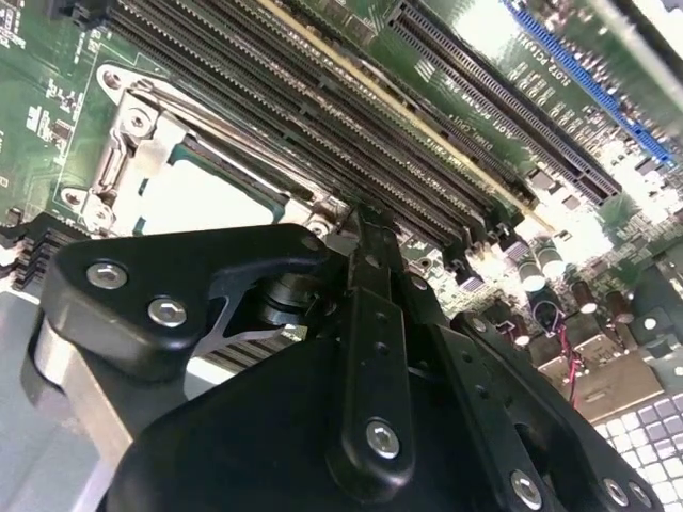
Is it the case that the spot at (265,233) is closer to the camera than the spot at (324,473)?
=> Nope.
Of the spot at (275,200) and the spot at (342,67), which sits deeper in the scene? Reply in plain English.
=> Looks like the spot at (275,200).
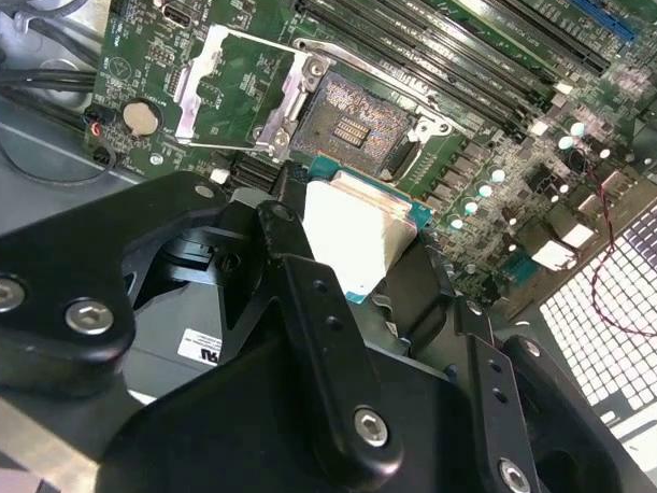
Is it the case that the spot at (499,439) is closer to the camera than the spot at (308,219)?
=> Yep.
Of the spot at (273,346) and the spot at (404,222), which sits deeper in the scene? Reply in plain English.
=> Looks like the spot at (404,222).
